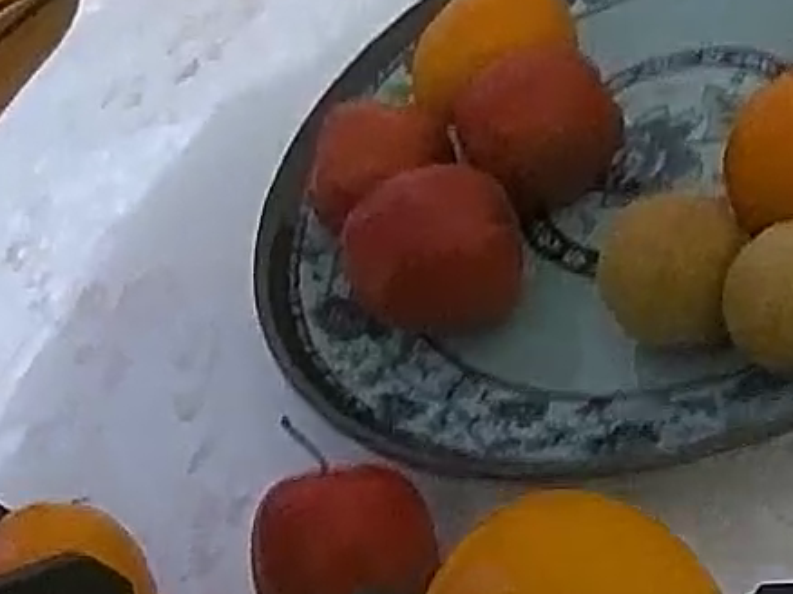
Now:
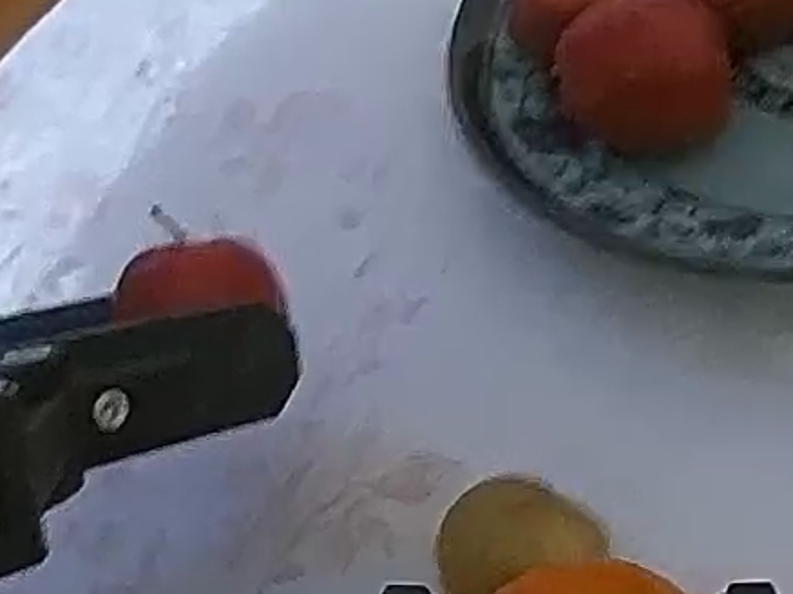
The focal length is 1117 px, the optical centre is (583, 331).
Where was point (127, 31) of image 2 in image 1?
[2, 209]
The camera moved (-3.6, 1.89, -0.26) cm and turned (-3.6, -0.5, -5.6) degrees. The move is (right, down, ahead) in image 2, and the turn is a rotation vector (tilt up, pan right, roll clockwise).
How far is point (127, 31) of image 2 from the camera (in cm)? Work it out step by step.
Same point in image 1: (2, 209)
Lens distortion: too large to triangulate
Depth by eye ≈ 34.1 cm
